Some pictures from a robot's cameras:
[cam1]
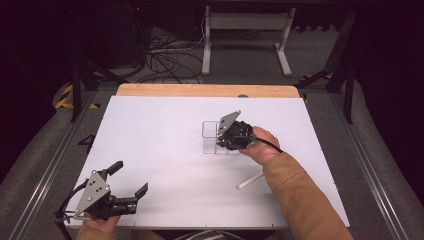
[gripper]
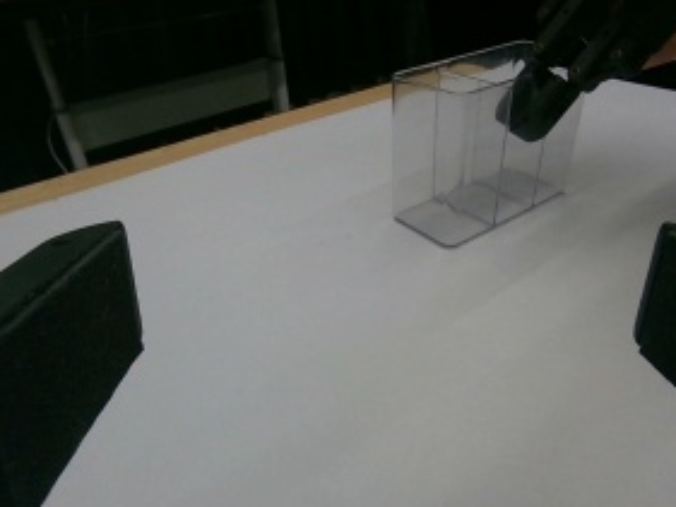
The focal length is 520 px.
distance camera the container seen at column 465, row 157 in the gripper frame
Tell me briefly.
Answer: 31.5 cm from the camera.
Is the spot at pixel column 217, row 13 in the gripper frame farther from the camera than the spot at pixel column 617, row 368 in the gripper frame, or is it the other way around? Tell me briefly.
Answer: The spot at pixel column 217, row 13 in the gripper frame is further away.
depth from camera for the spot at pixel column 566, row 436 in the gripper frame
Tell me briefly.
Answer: Depth: 21.7 cm.
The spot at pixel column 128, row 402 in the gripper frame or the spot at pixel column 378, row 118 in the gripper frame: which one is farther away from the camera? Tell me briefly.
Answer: The spot at pixel column 378, row 118 in the gripper frame, I'd say.
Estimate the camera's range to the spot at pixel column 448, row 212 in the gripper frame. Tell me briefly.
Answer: Somewhere near 33.8 cm.
